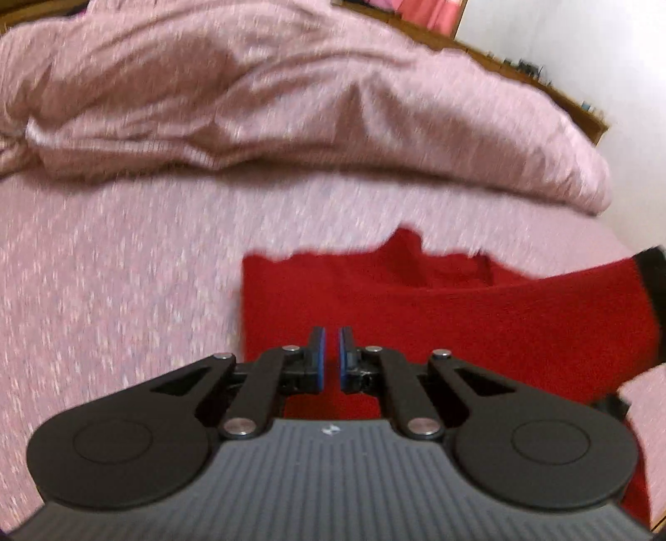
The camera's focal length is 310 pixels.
Out of the pink floral bed sheet at pixel x=104, y=291 and the pink duvet at pixel x=291, y=96, the one further from the camera is the pink duvet.
Out of point x=483, y=445 and point x=525, y=138, closest to the camera is point x=483, y=445.
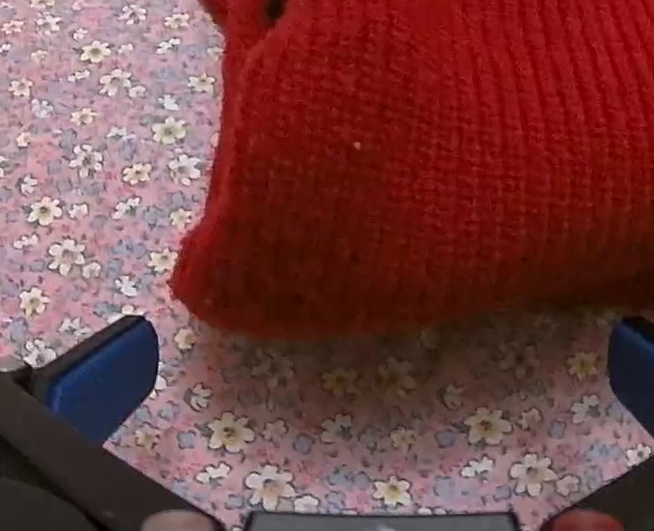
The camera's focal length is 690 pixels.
Out of point x=138, y=446 and the red knitted sweater at pixel x=533, y=62, the one further from the camera is point x=138, y=446.
Out of point x=324, y=136 and point x=4, y=242, closest to the camera is point x=324, y=136.
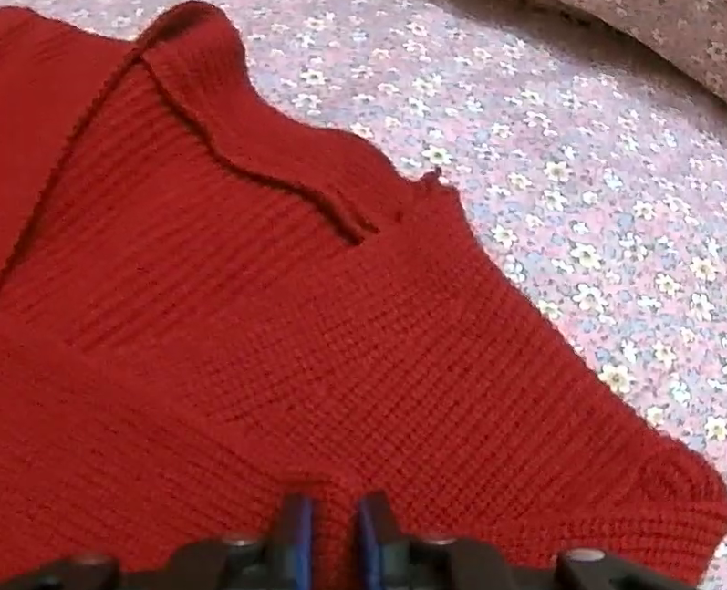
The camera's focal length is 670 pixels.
Out of point x=400, y=308 and point x=194, y=50, the one further from the camera is point x=194, y=50.
Out of point x=165, y=504 and point x=579, y=295, closest to the camera is point x=165, y=504.
